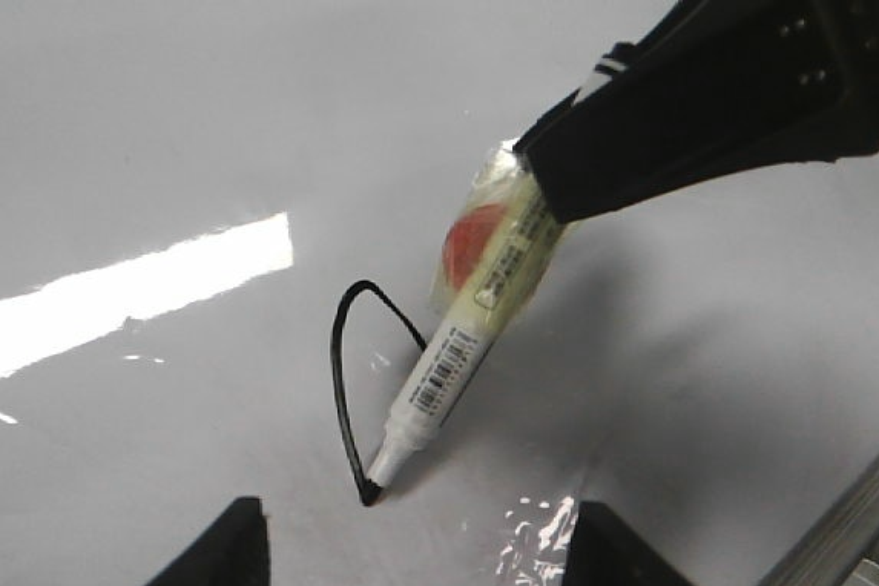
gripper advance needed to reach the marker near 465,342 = 0.090 metres
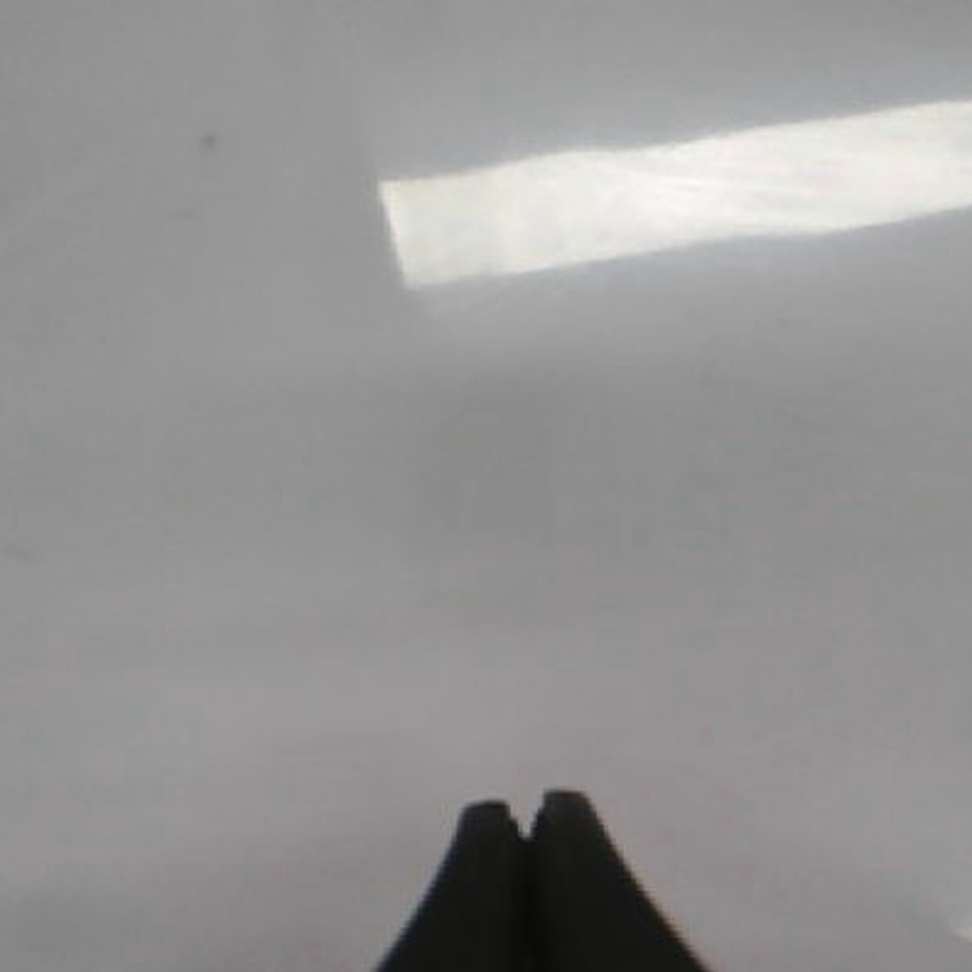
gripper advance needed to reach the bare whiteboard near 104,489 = 0.078 metres
